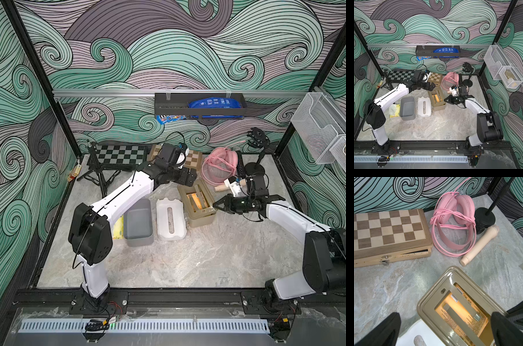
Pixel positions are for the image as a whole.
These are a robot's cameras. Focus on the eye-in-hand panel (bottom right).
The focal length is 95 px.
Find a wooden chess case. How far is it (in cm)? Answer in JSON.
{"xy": [374, 231], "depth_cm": 28.1}
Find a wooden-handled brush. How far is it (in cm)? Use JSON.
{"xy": [480, 244], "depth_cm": 36.8}
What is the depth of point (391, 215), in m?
0.309
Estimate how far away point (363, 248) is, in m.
0.260
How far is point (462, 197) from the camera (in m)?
0.338
